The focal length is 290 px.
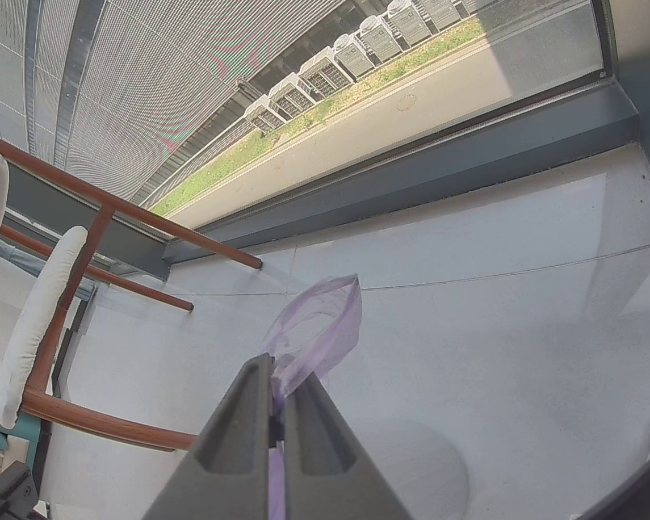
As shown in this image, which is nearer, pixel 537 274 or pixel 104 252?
pixel 537 274

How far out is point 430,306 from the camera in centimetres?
42.4

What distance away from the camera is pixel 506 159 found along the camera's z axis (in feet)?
1.173

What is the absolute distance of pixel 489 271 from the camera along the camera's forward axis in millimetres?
383

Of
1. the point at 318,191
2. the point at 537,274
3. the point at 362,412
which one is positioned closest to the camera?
the point at 537,274

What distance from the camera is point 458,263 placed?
0.417 m

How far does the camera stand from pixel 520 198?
1.238ft

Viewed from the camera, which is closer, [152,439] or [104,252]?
[152,439]

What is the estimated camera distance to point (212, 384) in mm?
678

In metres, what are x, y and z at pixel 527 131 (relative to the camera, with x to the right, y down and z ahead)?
(0.282, -0.159, 0.341)

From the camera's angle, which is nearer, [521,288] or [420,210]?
[521,288]

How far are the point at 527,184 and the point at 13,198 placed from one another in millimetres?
1394

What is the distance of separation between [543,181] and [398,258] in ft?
0.808

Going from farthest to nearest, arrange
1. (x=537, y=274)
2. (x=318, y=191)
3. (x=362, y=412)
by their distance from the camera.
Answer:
(x=318, y=191)
(x=362, y=412)
(x=537, y=274)

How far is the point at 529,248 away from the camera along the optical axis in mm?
353

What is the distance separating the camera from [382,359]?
17.35 inches

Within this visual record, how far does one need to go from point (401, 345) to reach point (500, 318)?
14.2 centimetres

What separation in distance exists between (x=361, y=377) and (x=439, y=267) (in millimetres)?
201

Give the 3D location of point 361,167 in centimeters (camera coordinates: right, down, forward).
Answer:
(7.1, -17.1, 53.7)

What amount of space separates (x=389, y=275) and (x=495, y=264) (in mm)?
167

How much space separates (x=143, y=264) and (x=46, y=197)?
462 millimetres

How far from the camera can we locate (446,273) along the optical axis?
424mm

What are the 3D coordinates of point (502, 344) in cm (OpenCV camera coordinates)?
(21.9, 10.8, 34.1)
